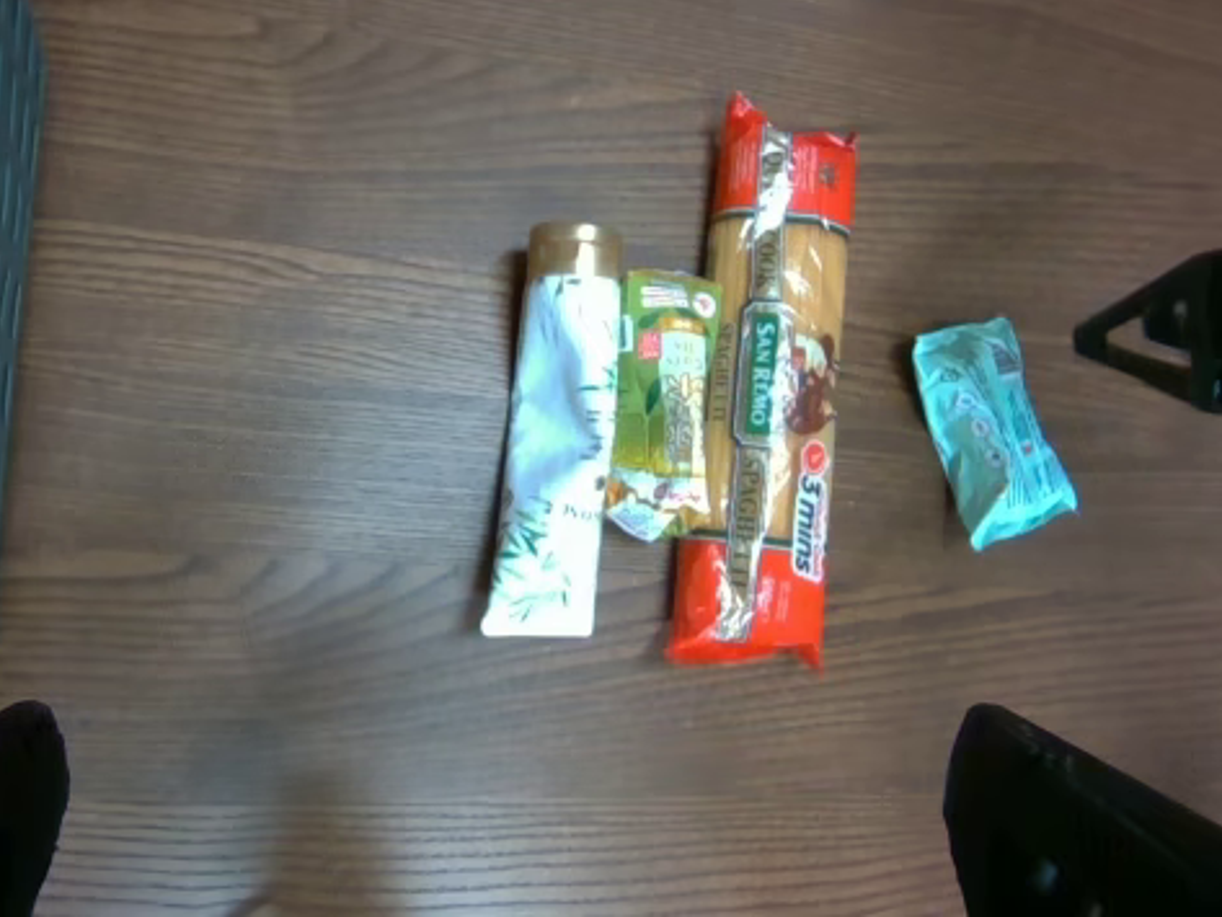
To set a cup at the far left of the pair in the image, next to which object should it go, the green packet at column 657, row 502 or the teal packet at column 1014, row 492? Answer: the green packet
If I tell someone standing where the camera is to look right of the green packet at column 657, row 502 to find the teal packet at column 1014, row 492, is that correct advice? Answer: yes
